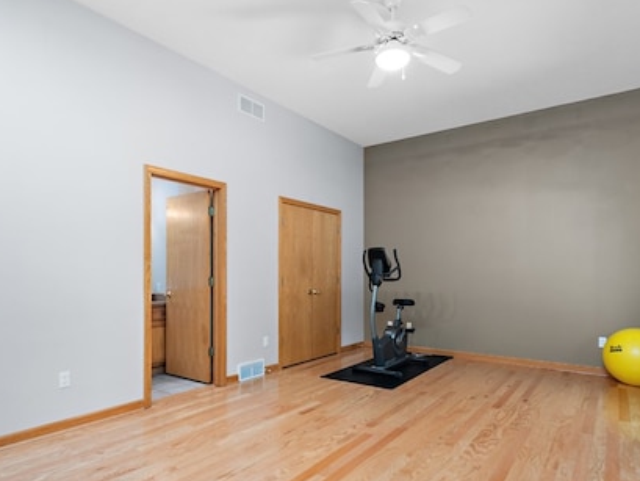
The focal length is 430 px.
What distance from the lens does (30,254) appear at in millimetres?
3076

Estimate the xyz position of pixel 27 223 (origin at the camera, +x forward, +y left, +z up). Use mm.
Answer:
(3074, 2067, 108)

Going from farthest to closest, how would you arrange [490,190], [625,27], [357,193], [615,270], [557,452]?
[357,193] > [490,190] > [615,270] > [625,27] > [557,452]

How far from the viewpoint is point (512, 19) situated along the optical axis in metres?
3.60

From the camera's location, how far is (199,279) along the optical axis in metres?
4.69

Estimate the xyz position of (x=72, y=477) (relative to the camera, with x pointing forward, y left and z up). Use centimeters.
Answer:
(241, 145, -139)

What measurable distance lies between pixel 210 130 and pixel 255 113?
0.75 m

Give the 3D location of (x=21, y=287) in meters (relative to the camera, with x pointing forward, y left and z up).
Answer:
(3.01, 2.09, -0.34)

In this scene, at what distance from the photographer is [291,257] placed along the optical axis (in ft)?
18.2

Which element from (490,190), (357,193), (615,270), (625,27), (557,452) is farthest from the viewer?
(357,193)

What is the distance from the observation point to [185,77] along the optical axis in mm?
4282

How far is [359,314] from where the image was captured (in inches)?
265

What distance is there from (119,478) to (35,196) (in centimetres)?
204

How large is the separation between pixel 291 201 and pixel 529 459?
390 centimetres

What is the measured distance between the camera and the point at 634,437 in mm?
2908

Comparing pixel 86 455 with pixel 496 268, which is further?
pixel 496 268

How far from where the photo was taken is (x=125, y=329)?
3.62 m

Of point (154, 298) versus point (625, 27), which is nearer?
point (625, 27)

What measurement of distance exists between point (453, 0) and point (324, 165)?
120 inches

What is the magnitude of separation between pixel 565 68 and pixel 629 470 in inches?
147

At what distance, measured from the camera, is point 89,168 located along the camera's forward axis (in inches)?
137

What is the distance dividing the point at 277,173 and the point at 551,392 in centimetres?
388

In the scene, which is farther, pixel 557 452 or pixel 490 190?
pixel 490 190
